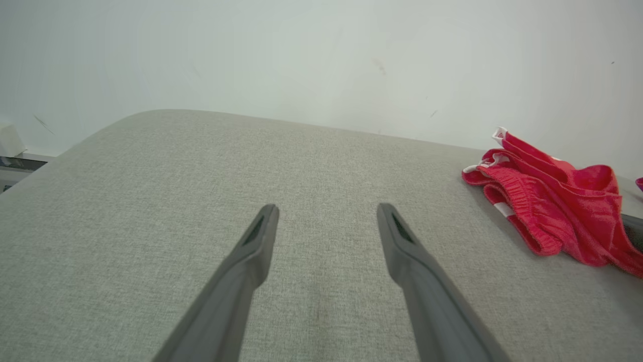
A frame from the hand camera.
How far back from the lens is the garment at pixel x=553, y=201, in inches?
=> Approximately 8.9 in.
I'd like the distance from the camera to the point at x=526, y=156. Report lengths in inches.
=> Approximately 9.6 in.
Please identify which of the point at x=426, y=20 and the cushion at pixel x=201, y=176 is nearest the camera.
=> The cushion at pixel x=201, y=176.
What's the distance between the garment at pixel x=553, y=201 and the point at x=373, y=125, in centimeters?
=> Approximately 43.2 cm.
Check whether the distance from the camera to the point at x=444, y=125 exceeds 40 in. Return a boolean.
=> False
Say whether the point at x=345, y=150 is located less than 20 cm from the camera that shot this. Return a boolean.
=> False
